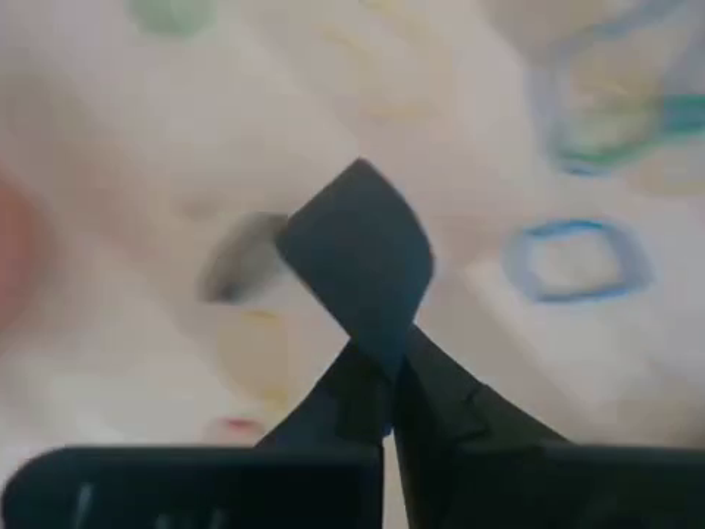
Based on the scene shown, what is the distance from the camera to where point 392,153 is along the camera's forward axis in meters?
0.252

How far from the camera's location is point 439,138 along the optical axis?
25.1cm

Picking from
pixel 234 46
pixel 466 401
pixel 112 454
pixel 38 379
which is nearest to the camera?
pixel 112 454

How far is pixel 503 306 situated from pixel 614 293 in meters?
0.060

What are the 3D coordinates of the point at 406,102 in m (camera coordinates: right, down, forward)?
(0.027, -0.084, 0.249)

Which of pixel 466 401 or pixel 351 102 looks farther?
pixel 351 102

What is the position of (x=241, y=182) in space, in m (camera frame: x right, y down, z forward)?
(-0.060, -0.044, 0.255)

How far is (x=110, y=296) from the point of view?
0.867 ft

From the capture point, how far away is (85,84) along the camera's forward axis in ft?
0.811

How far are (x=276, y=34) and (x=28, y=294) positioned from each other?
199 mm

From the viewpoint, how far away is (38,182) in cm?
25.5

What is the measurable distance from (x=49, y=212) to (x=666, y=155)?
0.330 metres

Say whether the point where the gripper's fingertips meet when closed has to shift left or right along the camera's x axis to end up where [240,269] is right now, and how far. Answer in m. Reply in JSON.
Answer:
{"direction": "left", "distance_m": 0.068}

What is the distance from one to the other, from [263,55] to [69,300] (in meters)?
0.173

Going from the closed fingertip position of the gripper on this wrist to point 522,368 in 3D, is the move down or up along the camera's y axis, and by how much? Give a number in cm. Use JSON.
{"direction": "down", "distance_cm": 3.8}

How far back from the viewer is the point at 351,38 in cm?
24.4

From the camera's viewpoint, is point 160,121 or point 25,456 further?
point 25,456

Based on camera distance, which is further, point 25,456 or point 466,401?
point 25,456

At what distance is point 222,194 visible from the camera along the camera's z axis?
0.256 metres

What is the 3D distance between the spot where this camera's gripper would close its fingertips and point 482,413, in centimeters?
4.6

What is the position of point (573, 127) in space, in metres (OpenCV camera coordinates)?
(0.113, -0.070, 0.250)

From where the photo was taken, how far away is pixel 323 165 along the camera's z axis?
253mm

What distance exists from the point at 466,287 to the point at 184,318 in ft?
0.515

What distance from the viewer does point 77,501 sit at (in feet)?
0.114

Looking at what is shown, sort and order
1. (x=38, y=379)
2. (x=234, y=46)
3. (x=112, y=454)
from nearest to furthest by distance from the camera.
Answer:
(x=112, y=454) → (x=234, y=46) → (x=38, y=379)

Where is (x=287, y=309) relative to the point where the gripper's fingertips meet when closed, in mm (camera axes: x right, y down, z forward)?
(-42, 6, 155)

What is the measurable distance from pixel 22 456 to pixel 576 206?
350 millimetres
